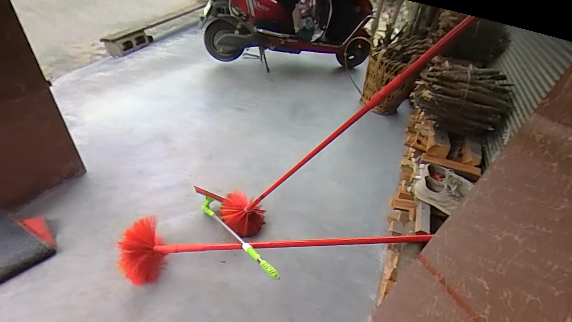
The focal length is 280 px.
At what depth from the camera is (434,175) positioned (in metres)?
1.233

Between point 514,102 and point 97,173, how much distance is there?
2.109 meters

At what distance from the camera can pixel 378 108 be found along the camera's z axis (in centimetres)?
216.9

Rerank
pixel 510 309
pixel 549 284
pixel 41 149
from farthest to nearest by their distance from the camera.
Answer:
pixel 41 149 → pixel 510 309 → pixel 549 284

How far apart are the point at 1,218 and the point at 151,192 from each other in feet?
1.898

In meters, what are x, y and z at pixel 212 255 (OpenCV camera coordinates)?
(-0.321, 0.415, 1.226)

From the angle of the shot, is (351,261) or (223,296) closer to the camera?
(223,296)

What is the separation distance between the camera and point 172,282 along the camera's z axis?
3.689ft

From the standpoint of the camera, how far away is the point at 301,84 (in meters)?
2.577

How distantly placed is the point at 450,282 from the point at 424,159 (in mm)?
865

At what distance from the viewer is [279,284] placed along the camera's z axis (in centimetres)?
116.5

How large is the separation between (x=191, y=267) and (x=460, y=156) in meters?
1.308

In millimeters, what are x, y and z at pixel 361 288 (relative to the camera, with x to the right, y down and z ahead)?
(320, 541, 1189)

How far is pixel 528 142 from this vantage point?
0.483m

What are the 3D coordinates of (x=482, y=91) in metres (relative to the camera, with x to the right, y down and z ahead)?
(0.861, -0.303, 1.222)

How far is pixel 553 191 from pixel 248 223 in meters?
1.107

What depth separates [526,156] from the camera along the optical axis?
47.4 centimetres

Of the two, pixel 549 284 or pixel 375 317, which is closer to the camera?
pixel 549 284

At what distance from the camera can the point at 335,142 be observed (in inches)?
77.13

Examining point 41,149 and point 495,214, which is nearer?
point 495,214

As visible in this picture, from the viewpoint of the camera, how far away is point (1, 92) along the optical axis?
1.116 m

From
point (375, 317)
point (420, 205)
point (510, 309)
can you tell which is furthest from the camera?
point (420, 205)

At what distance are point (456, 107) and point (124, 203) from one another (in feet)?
5.436
